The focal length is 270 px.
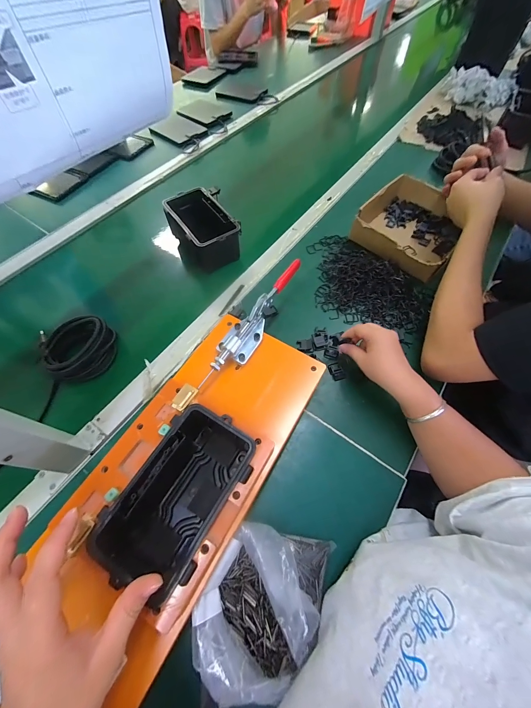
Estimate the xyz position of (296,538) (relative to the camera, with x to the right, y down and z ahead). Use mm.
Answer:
(39, 235, 341)

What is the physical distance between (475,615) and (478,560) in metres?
0.064

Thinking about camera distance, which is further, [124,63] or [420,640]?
[124,63]

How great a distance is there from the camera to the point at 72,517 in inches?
8.39

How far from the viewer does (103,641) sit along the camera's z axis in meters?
0.192

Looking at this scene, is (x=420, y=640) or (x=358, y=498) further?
(x=358, y=498)

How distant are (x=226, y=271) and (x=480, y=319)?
1.574ft

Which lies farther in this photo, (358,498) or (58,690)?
(358,498)

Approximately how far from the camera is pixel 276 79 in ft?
4.281

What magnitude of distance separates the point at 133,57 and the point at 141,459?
38.4 centimetres

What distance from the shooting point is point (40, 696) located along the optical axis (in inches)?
6.43

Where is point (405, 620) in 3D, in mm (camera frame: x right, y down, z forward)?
(114, 217, 219)

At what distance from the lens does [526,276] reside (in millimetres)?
825

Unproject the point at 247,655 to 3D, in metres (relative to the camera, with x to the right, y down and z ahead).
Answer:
(-0.019, 0.317, 0.283)

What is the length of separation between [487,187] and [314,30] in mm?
1323

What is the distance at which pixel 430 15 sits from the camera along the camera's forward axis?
56.79 inches

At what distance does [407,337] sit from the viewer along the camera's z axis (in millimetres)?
498

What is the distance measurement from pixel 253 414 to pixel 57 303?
1335 mm

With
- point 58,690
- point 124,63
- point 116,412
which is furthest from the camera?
point 116,412

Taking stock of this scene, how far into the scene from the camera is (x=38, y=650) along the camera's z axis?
16.8cm

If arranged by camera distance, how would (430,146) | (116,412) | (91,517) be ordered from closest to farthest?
(91,517) < (116,412) < (430,146)

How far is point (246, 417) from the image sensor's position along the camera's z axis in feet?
1.199

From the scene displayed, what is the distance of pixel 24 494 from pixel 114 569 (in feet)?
0.729
